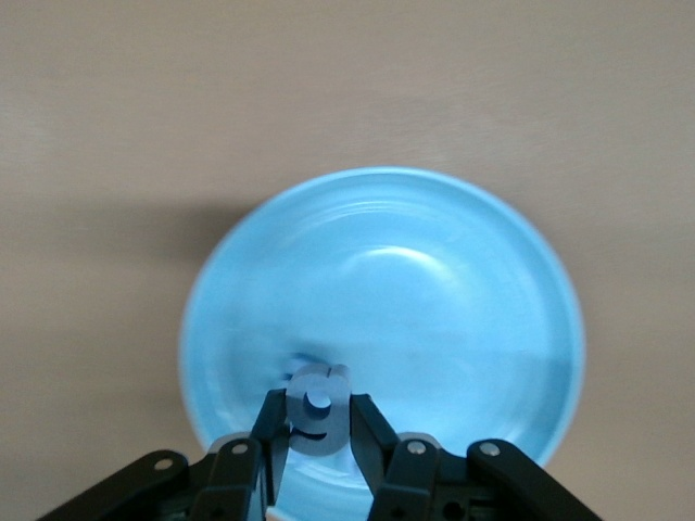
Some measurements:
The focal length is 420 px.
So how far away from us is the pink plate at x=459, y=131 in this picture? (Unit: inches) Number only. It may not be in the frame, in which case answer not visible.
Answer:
not visible
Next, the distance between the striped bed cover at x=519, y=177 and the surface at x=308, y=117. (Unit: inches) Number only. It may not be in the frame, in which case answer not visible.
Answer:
not visible
Find the blue plate and give the pixel. It may not be in the frame, in which case answer not visible.
Answer:
x=456, y=294
So how far away from us is the surface at x=602, y=274 in this picture? (Unit: inches) Number only.
Answer:
8.6
Distance of the surface at x=544, y=396 from the lens? (Unit: inches) Number only.
Answer:
8.3
